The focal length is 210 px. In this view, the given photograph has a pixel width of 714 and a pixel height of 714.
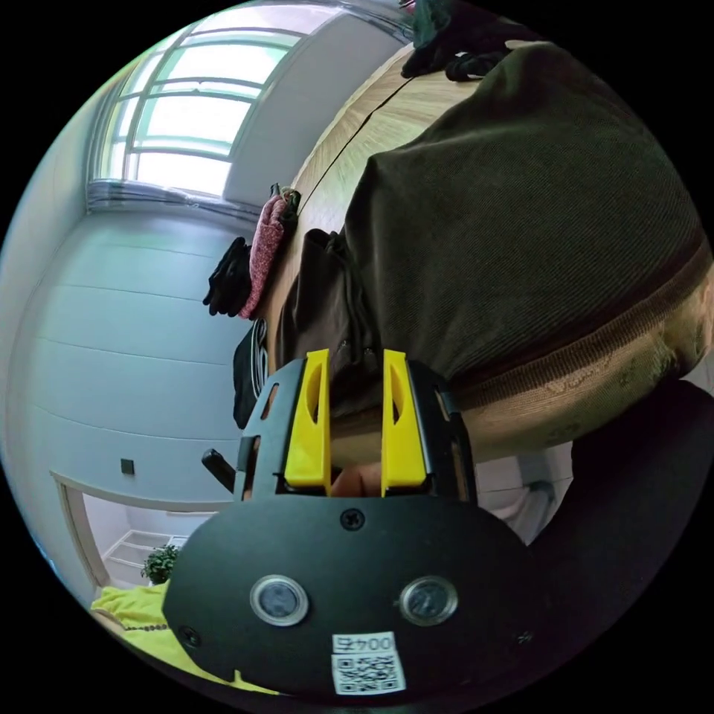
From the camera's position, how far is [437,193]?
6.30 inches

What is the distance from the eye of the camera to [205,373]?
1.45 metres

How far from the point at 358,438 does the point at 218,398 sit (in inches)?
64.62

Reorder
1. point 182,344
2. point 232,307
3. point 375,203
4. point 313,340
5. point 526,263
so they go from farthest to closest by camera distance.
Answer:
point 182,344, point 232,307, point 313,340, point 375,203, point 526,263

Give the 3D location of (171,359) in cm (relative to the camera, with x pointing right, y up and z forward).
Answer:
(-153.9, 3.6, 129.9)

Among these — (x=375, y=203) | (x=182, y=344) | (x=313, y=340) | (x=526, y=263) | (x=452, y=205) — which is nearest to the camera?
(x=526, y=263)

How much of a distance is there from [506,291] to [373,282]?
6.19 inches

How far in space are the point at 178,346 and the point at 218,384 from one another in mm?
491

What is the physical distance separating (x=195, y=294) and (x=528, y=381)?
7.648ft

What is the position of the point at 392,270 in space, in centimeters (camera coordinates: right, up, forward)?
(3.7, 10.3, 21.5)

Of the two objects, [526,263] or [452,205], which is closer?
[526,263]

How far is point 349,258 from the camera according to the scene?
279mm

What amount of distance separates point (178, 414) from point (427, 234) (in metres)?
1.86

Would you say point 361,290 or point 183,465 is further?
point 183,465

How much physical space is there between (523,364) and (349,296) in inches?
8.01

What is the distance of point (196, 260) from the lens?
65.49 inches

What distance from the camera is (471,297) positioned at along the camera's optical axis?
0.472 ft

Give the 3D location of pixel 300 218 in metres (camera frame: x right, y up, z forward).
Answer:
(-0.238, 0.586, 0.703)

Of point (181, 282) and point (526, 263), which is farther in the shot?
point (181, 282)

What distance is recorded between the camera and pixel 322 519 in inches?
1.78

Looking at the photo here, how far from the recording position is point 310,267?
12.65 inches

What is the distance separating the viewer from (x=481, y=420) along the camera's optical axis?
15.7cm

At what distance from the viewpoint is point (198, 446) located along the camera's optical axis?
1231 mm
